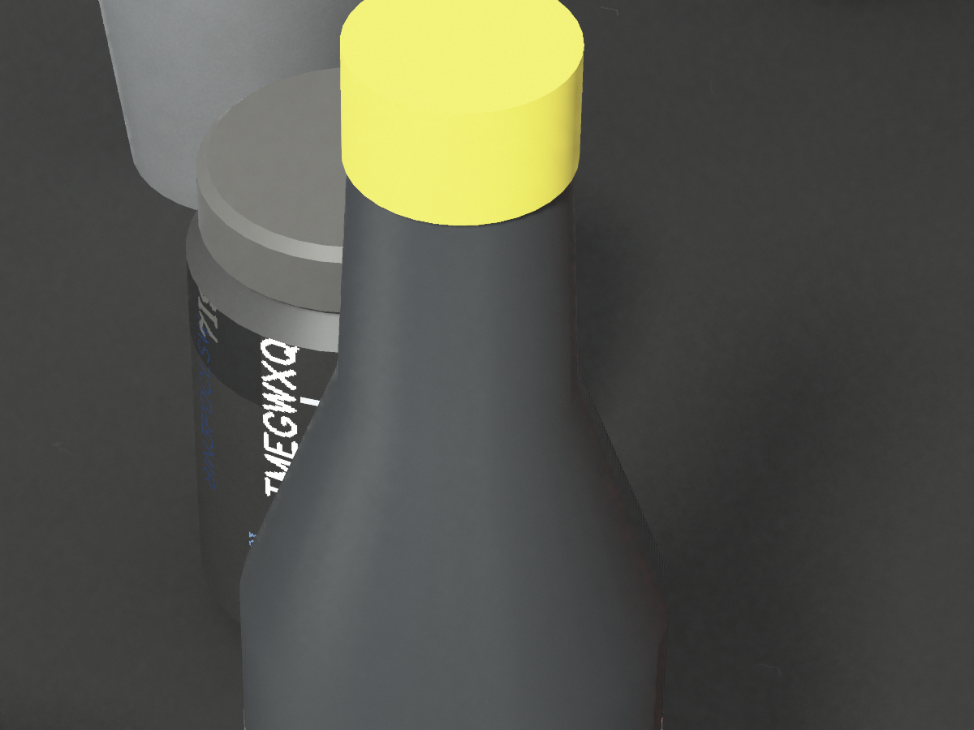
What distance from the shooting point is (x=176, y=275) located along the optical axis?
2.558ft

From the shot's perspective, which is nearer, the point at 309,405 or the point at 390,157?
the point at 390,157

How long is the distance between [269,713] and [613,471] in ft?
0.193

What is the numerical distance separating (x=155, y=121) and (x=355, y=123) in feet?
1.126

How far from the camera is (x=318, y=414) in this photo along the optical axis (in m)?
0.487

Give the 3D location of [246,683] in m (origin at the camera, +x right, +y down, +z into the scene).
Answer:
(-0.034, 0.045, 0.509)

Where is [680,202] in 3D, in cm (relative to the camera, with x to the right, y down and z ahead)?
(4.3, -3.6, 80.2)

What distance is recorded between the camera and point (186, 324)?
76.7 cm

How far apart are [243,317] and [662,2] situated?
24.9 cm

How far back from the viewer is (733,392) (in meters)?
0.753

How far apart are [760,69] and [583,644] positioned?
1.226ft

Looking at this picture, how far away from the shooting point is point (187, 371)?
0.755 meters

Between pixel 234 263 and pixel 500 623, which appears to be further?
pixel 234 263

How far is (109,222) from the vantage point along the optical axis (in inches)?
31.24

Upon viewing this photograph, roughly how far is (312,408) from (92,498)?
3.79 inches

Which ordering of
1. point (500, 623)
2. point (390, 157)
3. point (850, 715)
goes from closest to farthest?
point (390, 157) → point (500, 623) → point (850, 715)

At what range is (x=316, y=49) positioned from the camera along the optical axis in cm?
76.5

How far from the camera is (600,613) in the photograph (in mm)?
487

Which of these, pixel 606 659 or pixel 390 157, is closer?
pixel 390 157

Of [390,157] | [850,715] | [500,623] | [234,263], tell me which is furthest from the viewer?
[850,715]

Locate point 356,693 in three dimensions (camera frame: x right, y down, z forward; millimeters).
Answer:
(-17, 44, 485)

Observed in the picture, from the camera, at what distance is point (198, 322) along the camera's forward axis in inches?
25.75
